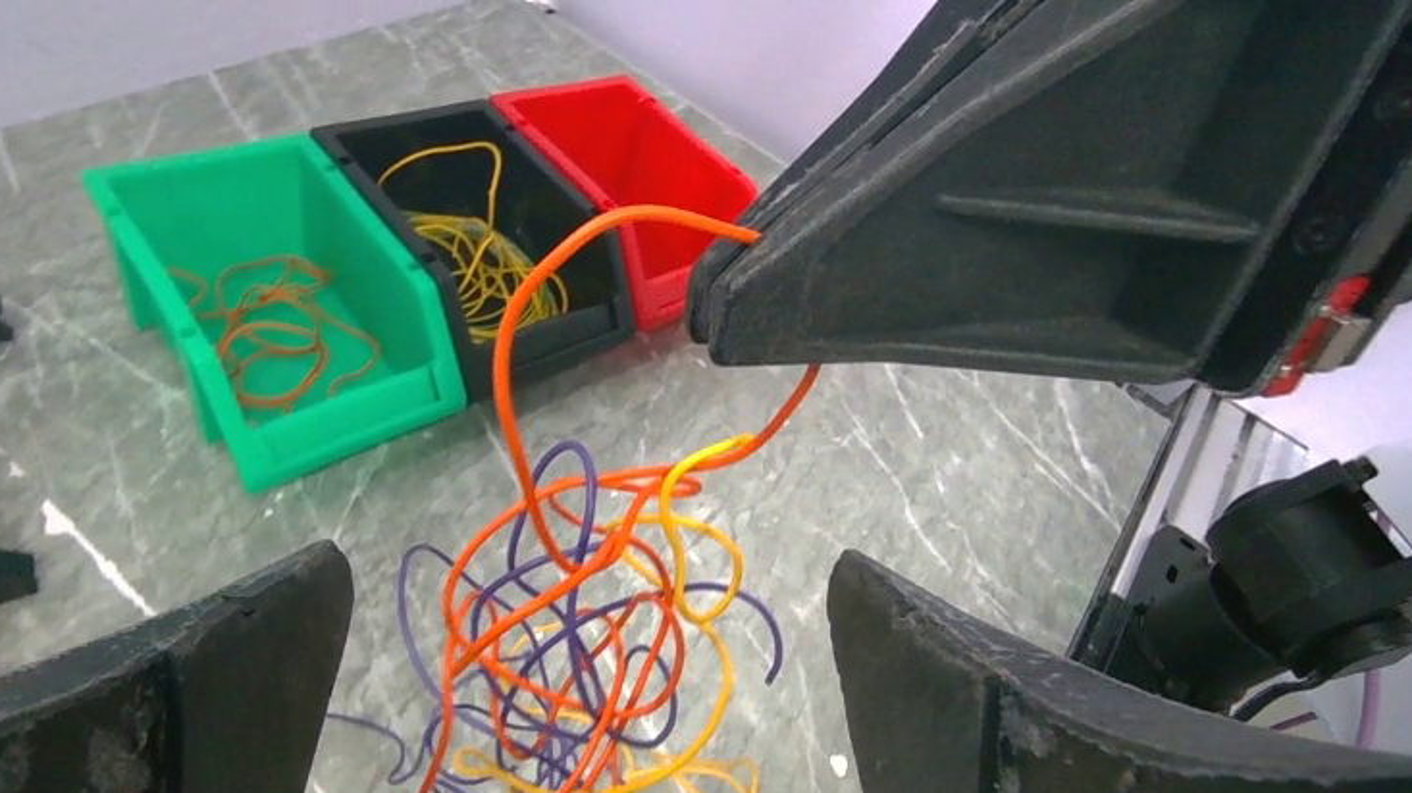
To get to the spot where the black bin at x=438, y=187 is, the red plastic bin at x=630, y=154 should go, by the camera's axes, 12.6 centimetres left, 4.9 centimetres down and 7.5 centimetres back.
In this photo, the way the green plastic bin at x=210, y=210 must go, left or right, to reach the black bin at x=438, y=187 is right.
